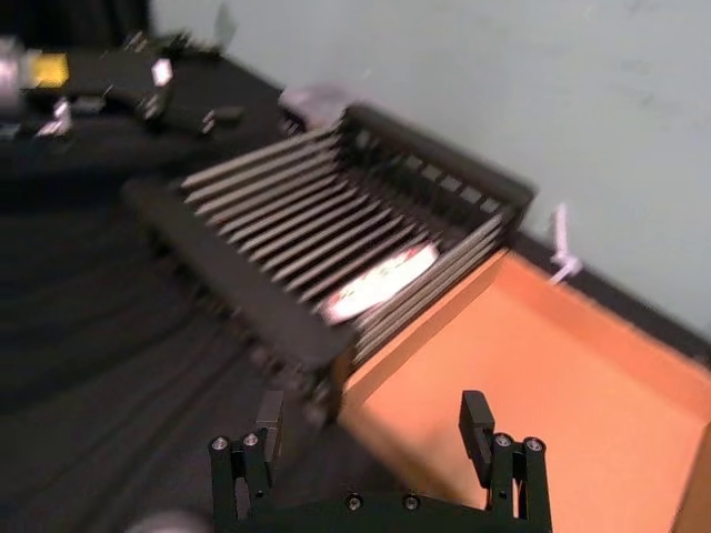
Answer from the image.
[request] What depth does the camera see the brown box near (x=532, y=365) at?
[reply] 34.4 centimetres
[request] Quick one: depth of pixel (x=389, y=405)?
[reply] 30.7 centimetres
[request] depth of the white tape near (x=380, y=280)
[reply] 28.8 centimetres
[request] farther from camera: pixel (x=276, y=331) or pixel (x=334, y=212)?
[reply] Pixel (x=334, y=212)
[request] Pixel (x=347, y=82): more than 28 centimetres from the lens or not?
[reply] Yes
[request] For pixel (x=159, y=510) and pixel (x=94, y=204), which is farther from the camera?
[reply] Pixel (x=94, y=204)
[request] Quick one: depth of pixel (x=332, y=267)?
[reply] 39.7 centimetres
